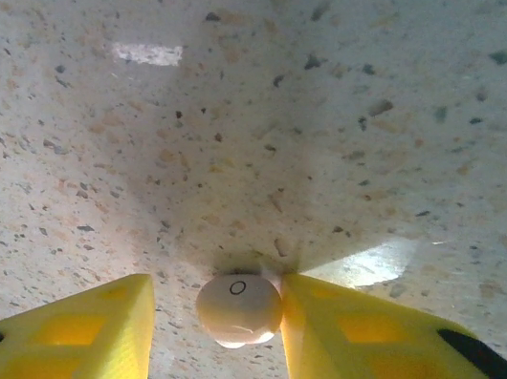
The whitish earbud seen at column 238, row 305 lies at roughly 0.084 meters from the camera.
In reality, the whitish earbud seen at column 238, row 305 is 0.020 meters wide.
